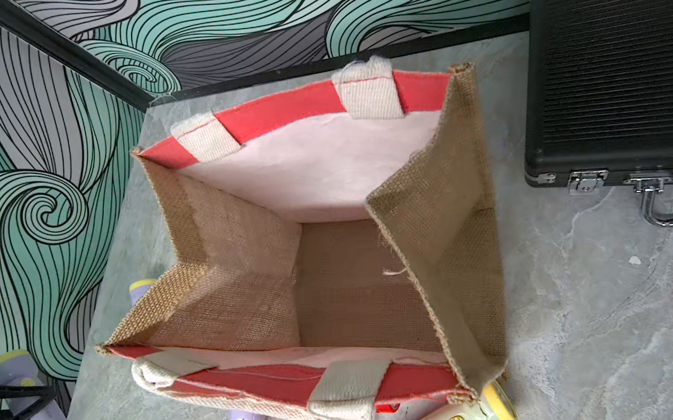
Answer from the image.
the point at 117,93/the point at 350,110 closer to camera - the point at 350,110
the point at 541,243 camera depth - 0.352m
viewer distance to the point at 615,89 - 0.314m
the point at 581,356 vs the point at 143,75 closest - the point at 581,356
depth of the point at 154,174 - 0.272m
the point at 615,89 to the point at 143,75 straight line - 0.745m
